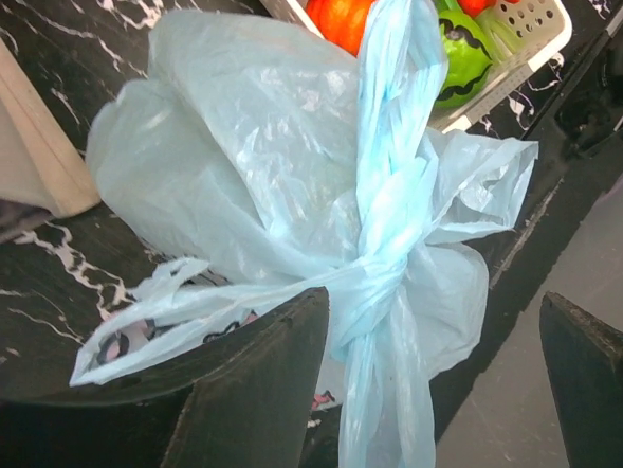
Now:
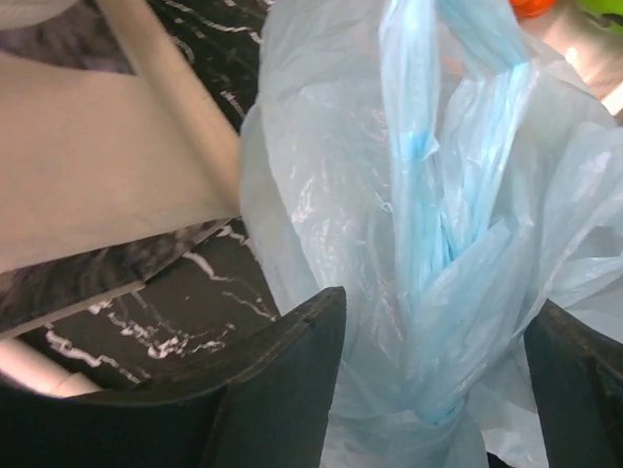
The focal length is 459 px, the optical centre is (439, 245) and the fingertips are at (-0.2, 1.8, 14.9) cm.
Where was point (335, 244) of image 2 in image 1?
[278, 178]
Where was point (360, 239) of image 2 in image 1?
[296, 177]
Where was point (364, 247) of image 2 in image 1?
[300, 183]
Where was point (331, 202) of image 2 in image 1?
[273, 148]
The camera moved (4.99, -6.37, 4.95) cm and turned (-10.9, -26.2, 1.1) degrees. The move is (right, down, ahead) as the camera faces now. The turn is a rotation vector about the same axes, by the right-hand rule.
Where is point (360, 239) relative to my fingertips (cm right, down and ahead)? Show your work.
Same point in image 1: (296, 177)
Lens distortion: small
Without the rotation = (296, 177) rotated by (10.9, 26.2, -1.1) degrees = (508, 88)
Parallax in y = 88 − 239 = -151 px
Pixels from centre = 88 − 245 = -157 px
Depth = (focal length × move down − pixels from centre × move ahead) ÷ parallax = (459 × (-6.37) − (-157) × 4.95) ÷ (-151) = (-2923.83 − (-777.15)) ÷ (-151) = -2146.68 ÷ (-151) = 14.2 cm
Right of the camera = (x − centre x) × depth ÷ focal length = (360 − 439) × 14.2 ÷ 459 = -2.4 cm
Down from the camera = (y − centre y) × depth ÷ focal length = (239 − 245) × 14.2 ÷ 459 = -0.2 cm
From the fingertips = (right, down, depth) − fingertips = (-2.4, -0.2, 14.2) − (-0.2, 1.8, 14.9) = (-2.2, -2.0, -0.7) cm
Would the fingertips close on that exact spot? no
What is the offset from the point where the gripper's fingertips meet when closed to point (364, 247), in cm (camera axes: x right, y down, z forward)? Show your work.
Same point in image 1: (300, 183)
Lens distortion: small
Without the rotation = (300, 183) rotated by (10.9, 26.2, -1.1) degrees = (512, 93)
Parallax in y = 93 − 247 = -154 px
Pixels from centre = 93 − 245 = -152 px
Depth = (focal length × move down − pixels from centre × move ahead) ÷ parallax = (459 × (-6.37) − (-152) × 4.95) ÷ (-154) = (-2923.83 − (-752.4)) ÷ (-154) = -2171.43 ÷ (-154) = 14.1 cm
Right of the camera = (x − centre x) × depth ÷ focal length = (364 − 439) × 14.1 ÷ 459 = -2.3 cm
Down from the camera = (y − centre y) × depth ÷ focal length = (247 − 245) × 14.1 ÷ 459 = 0.1 cm
From the fingertips = (right, down, depth) − fingertips = (-2.3, 0.1, 14.1) − (-0.2, 1.8, 14.9) = (-2.1, -1.7, -0.8) cm
Would the fingertips close on that exact spot? maybe
